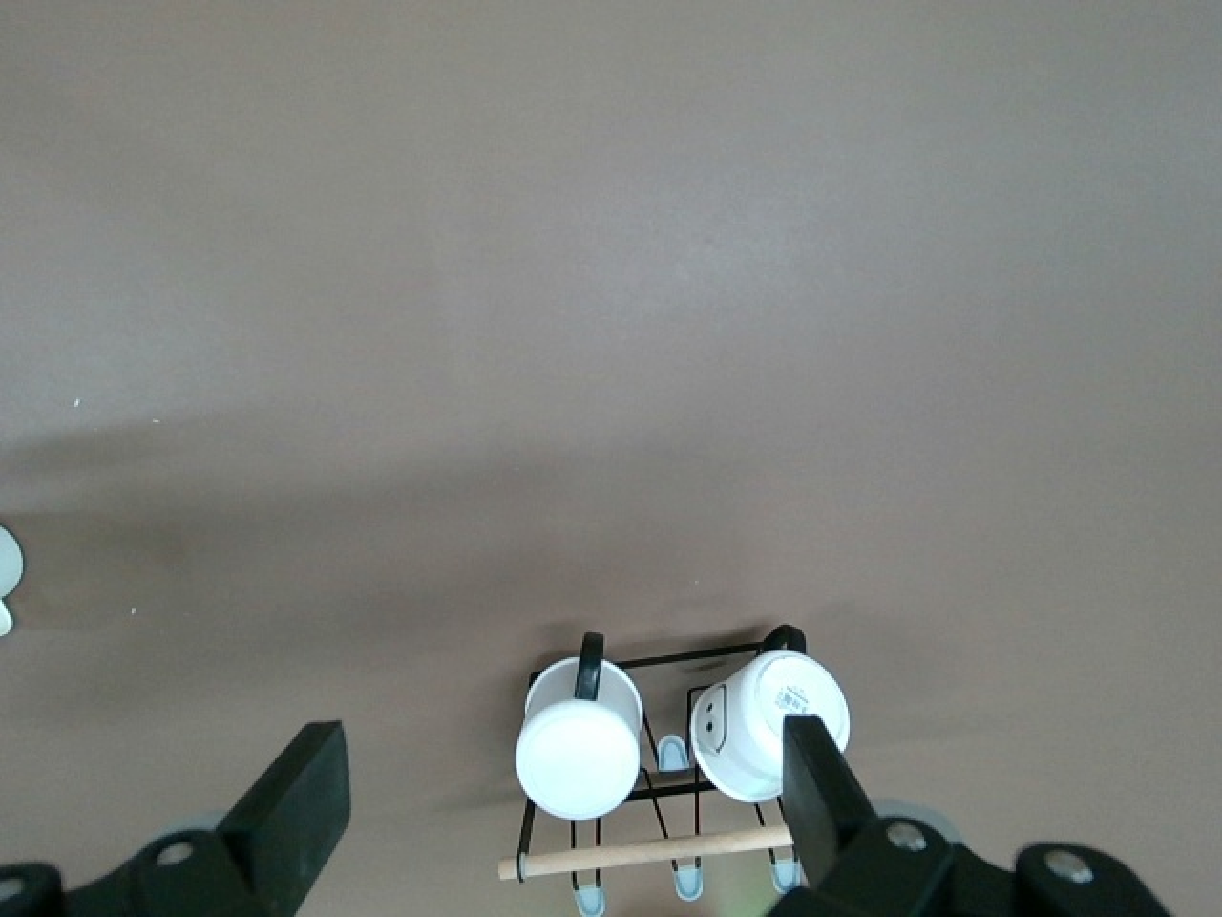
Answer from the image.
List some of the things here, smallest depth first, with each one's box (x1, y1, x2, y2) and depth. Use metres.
1. white plastic object: [516, 657, 643, 821]; 0.503 m
2. white plastic object: [689, 650, 850, 802]; 0.519 m
3. white plastic object: [659, 734, 691, 772]; 0.528 m
4. white plastic object: [674, 864, 703, 902]; 0.529 m
5. white plastic object: [0, 527, 25, 636]; 0.626 m
6. black wire rack: [516, 642, 798, 915]; 0.653 m

